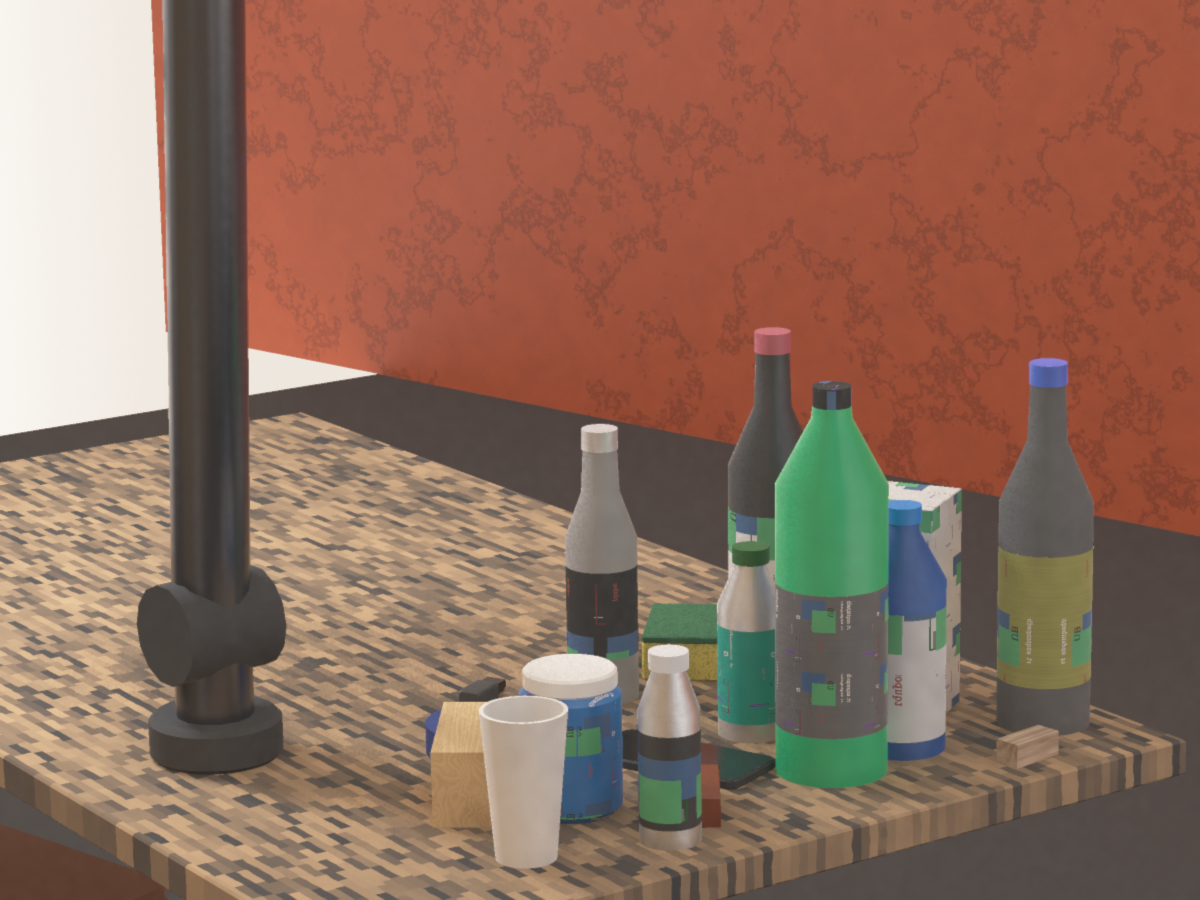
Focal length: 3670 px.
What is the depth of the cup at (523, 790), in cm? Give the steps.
Physical span ≈ 12.6 cm
Endpoints: (523, 696), (523, 867)
Apparent span = 867 − 696 = 171 px
Distance = focal length × physical span / apparent span = 3670 × 12.6 / 171 = 270.4 cm
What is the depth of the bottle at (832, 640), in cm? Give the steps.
Physical span ≈ 31.7 cm
Endpoints: (832, 381), (832, 787)
Apparent span = 787 − 381 = 406 px
Distance = focal length × physical span / apparent span = 3670 × 31.7 / 406 = 286.5 cm
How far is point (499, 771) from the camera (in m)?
2.67
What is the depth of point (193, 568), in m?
2.88
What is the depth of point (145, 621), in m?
2.92
